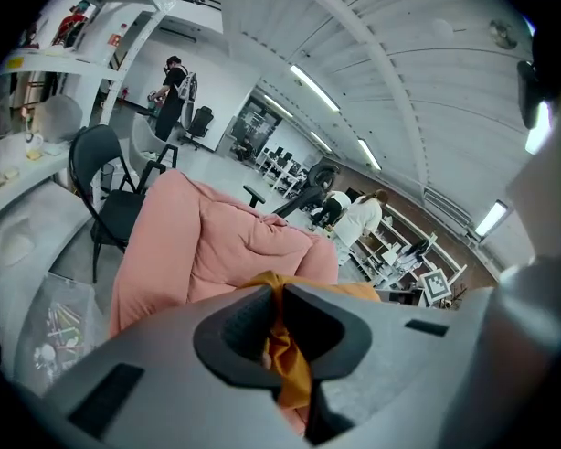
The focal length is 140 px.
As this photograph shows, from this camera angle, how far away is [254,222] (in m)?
0.37

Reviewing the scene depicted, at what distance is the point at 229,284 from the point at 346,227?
169.8cm

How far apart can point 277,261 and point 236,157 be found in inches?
198.88

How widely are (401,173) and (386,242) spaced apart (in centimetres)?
208.5

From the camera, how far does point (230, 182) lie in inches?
115.17

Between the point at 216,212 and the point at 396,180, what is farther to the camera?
the point at 396,180

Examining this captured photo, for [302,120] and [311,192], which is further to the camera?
[302,120]

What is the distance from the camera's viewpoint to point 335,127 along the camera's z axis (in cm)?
358.6

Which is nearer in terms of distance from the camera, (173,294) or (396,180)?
(173,294)

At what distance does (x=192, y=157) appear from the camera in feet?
8.75

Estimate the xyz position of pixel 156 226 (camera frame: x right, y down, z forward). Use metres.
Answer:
(-0.229, 0.006, 0.205)

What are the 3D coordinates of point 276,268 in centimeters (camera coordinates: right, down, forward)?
(-1.3, 13.7, 42.1)

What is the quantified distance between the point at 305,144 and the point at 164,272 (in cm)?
545.8

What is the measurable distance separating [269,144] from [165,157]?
3.41 m

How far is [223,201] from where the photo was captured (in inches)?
13.08

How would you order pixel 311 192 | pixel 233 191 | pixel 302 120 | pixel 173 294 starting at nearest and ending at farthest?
pixel 173 294
pixel 311 192
pixel 233 191
pixel 302 120

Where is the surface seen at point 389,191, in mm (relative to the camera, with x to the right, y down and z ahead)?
(3494, -1021, 3687)

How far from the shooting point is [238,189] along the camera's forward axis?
2884 mm

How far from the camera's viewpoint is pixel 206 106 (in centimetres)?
263.8

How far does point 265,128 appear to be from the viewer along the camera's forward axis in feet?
13.82

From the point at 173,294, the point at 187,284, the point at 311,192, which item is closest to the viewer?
the point at 173,294

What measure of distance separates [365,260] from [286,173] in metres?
3.40

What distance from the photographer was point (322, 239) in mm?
546
